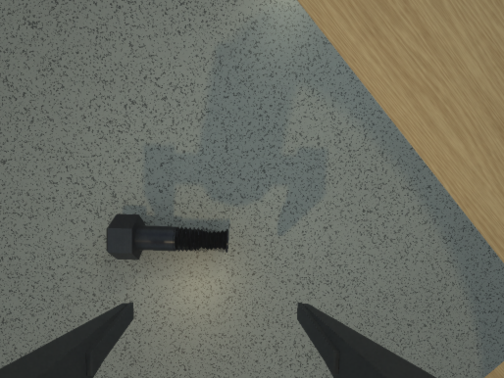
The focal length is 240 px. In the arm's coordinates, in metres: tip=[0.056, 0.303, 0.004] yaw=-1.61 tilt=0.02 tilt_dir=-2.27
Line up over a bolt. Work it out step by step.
Bolt: at (158, 238)
Spot straight below the gripper: (216, 266)
Error right in the picture ~ -0.043 m
Error up in the picture ~ 0.028 m
Picture right, in the arm's axes = (cos(yaw), sin(yaw)) = (cos(-1.61), sin(-1.61)) = (-0.039, -0.999)
Picture up, in the arm's axes = (-sin(yaw), cos(yaw)) = (0.999, -0.039)
Move = error right * picture right + error up * picture up = -0.043 * (-0.039, -0.999) + 0.028 * (0.999, -0.039) = (0.030, 0.042) m
Goal = tip + move = (0.056, 0.303) + (0.030, 0.042) = (0.086, 0.345) m
Distance to move = sqrt(0.030**2 + 0.042**2) = 0.052 m
Already lined up (within 0.02 m)? 0.052 >= 0.02, so no
